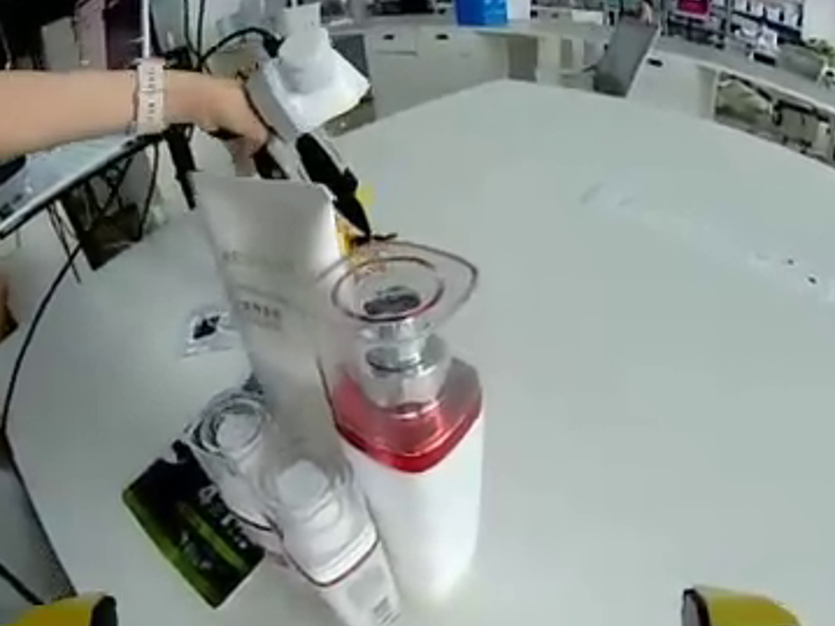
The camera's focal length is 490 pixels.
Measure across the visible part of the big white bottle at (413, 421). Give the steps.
True size: about 4.2 cm
Edges: (337, 426), (483, 417)
Size in the image = sqrt((483 - 337)^2 + (426 - 417)^2) = 146 px
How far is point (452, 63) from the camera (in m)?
2.309
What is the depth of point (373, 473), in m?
0.139
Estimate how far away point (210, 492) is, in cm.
27.2
